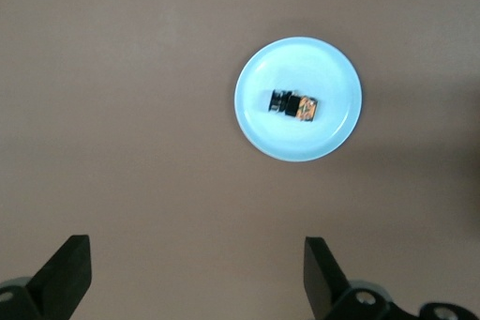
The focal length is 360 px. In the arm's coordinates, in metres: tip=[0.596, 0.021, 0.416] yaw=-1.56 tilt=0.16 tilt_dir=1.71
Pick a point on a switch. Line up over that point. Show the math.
Switch: pixel (296, 107)
Spot straight below the gripper: (257, 130)
Gap right in the image ≈ 0.059 m
Gap up in the image ≈ 0.036 m
Image right, in the arm's axes = (cos(yaw), sin(yaw)) = (cos(-1.56), sin(-1.56)) = (0.011, -1.000)
Image up, in the arm's axes = (-sin(yaw), cos(yaw)) = (1.000, 0.011)
Move = gap right · image right + gap up · image up = 0.059 · (0.011, -1.000) + 0.036 · (1.000, 0.011) = (0.037, -0.059) m
New position = tip + move = (0.596, 0.021) + (0.037, -0.059) = (0.633, -0.038) m
Length of the move = √(0.037² + (-0.059)²) = 0.070 m
Already lined up (within 0.02 m)? 0.070 ≥ 0.02, so no
